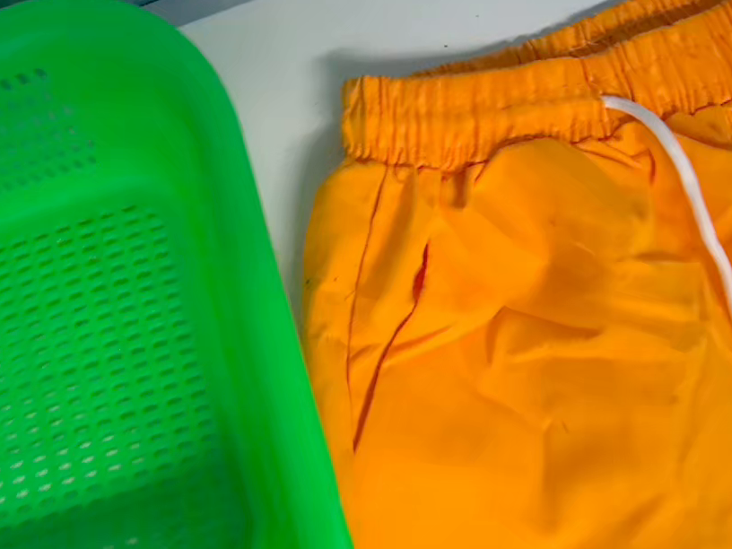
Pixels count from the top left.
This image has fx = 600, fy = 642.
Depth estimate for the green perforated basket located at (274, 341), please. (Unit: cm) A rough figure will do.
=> 20 centimeters.
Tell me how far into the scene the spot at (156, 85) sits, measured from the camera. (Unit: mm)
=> 233 millimeters.
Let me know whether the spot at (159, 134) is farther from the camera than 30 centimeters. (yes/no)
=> No.
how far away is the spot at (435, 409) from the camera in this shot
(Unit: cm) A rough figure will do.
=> 28 centimeters.
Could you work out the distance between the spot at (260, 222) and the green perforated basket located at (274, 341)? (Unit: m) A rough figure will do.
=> 0.04 meters.
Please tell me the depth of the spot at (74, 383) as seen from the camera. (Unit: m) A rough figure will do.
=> 0.27 meters.
